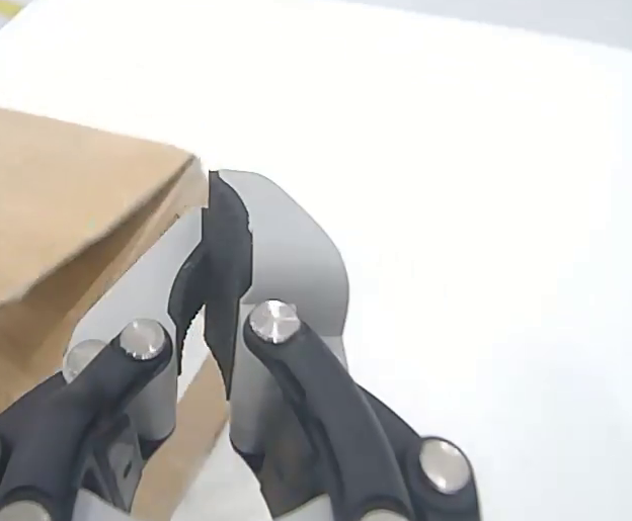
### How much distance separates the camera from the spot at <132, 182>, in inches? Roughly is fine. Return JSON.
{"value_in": 8}

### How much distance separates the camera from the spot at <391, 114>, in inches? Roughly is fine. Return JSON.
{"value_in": 16}

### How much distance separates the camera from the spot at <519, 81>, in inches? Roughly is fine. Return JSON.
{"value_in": 15}

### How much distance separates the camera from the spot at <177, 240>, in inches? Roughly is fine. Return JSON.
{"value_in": 4}

